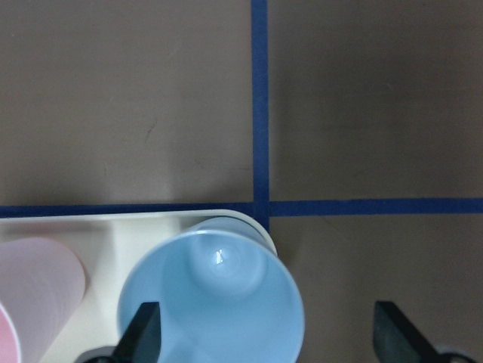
The side-to-side move that centers the gripper on the cup near <223, 289> is 2.5 centimetres left.
The forward distance from the fingertips along the tool axis to the cup near <223, 289> is 5.6 centimetres.
